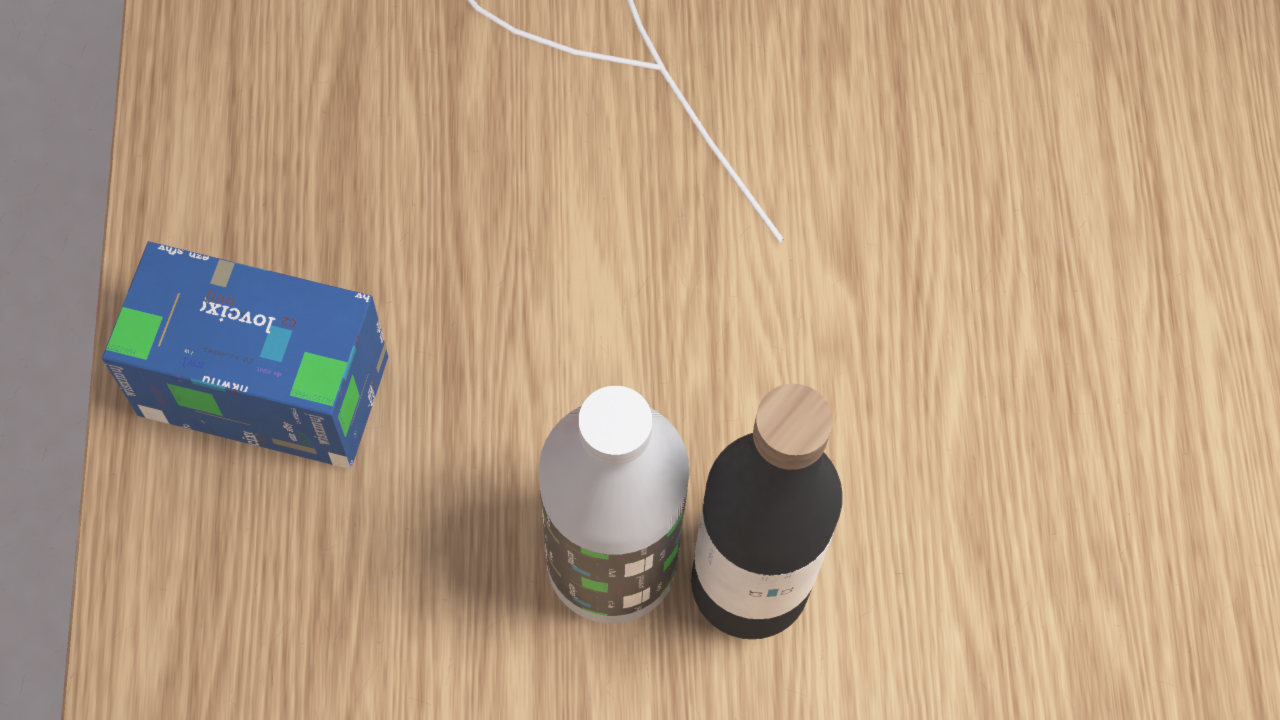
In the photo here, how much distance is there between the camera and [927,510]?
0.977 m

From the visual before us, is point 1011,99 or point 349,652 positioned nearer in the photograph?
point 349,652

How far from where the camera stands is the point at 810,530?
2.665ft

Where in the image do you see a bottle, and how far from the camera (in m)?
(613, 505), 0.808 m

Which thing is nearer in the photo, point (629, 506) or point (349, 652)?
point (629, 506)

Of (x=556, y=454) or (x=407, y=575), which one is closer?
(x=556, y=454)

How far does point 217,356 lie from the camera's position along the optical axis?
915mm

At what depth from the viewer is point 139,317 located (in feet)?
3.025

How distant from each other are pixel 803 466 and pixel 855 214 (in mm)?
314

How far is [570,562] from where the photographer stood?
34.40 inches

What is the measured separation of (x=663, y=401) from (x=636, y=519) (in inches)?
7.38

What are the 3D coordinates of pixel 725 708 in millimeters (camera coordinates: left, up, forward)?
(-42, -171, 936)

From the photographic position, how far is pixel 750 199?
3.410ft

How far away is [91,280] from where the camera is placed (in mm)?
1908

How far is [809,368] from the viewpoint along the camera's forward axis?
1.005 metres

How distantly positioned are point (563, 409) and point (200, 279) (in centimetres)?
19.7

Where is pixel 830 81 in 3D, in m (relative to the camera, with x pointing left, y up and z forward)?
(-0.107, 0.156, 1.072)

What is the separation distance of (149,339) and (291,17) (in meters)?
0.249
